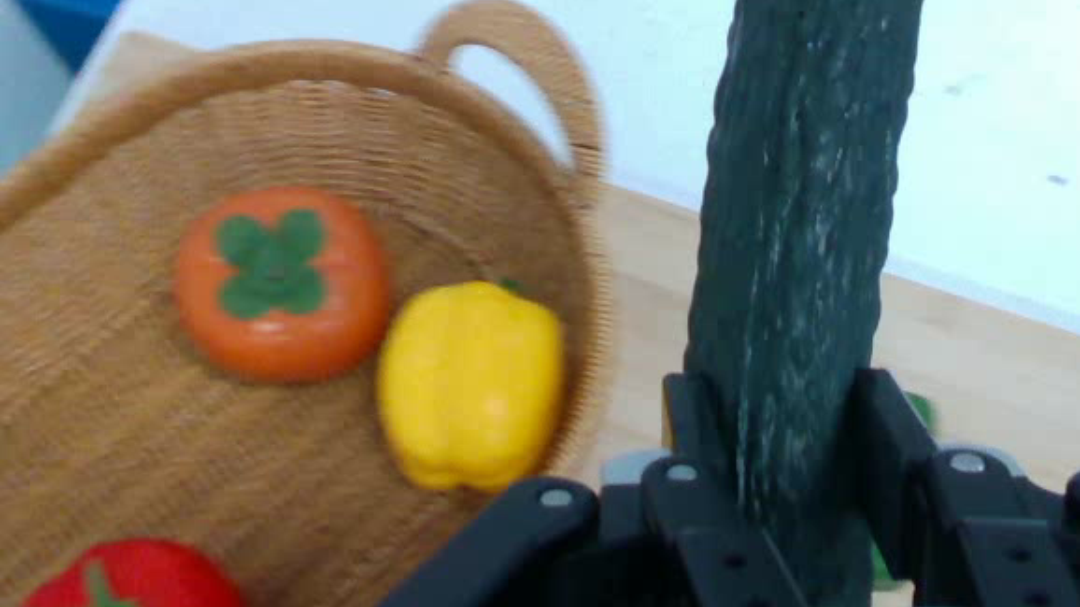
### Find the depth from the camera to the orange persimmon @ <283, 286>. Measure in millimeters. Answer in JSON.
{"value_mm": 467}

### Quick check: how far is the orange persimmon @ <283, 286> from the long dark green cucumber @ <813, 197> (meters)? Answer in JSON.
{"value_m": 0.333}

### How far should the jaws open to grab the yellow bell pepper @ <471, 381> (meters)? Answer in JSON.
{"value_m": 0.075}

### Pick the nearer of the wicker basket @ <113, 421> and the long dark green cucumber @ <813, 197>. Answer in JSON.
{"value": "long dark green cucumber"}

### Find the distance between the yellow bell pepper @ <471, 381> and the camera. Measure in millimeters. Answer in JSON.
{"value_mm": 444}

